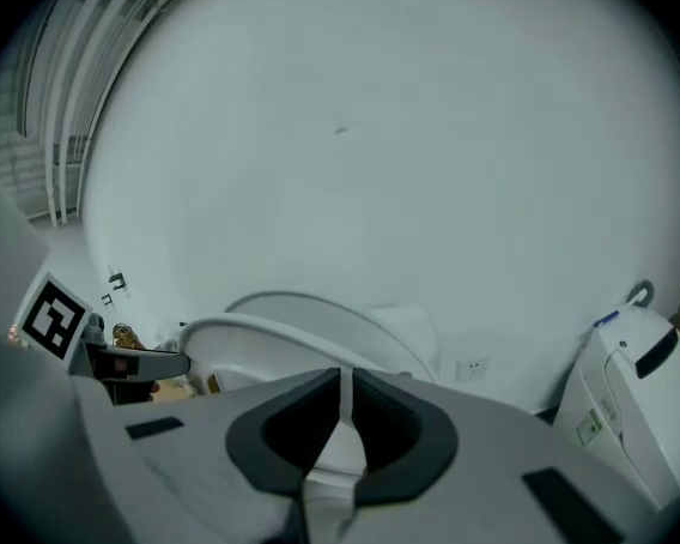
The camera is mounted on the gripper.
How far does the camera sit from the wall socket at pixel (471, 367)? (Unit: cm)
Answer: 37.3
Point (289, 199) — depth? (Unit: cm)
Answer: 37.0
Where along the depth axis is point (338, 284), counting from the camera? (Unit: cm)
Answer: 39.6
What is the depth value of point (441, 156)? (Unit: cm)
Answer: 26.9
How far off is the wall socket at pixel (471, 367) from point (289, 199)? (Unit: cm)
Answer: 60.5
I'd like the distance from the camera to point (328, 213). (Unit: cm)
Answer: 35.7
